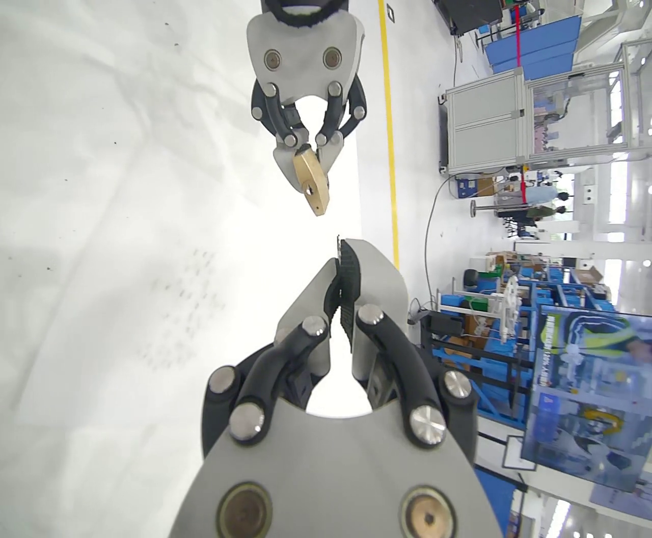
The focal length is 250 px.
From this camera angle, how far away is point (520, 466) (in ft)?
6.466

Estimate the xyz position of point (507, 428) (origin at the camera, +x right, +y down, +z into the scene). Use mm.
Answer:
(1750, 1669, 2207)

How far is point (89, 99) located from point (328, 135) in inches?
9.81

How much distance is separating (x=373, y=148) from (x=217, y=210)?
5.973ft

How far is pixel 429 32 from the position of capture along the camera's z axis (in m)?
2.744

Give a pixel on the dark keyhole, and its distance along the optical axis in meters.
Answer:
[308, 188], 0.175 meters

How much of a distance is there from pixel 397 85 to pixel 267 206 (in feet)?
7.994

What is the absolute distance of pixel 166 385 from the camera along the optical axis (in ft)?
0.893

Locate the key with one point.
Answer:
(338,244)

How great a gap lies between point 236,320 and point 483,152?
10.756 ft

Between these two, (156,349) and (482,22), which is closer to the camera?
(156,349)

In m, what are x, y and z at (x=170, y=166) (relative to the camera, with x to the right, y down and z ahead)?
(-0.182, -0.106, 0.268)

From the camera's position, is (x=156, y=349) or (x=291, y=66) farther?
(x=156, y=349)

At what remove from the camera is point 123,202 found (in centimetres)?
23.8

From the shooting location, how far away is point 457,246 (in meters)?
3.576

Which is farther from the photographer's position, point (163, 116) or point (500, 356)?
point (500, 356)

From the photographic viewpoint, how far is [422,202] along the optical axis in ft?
8.424

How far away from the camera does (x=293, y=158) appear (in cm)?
17.1

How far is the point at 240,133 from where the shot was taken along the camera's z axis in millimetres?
329
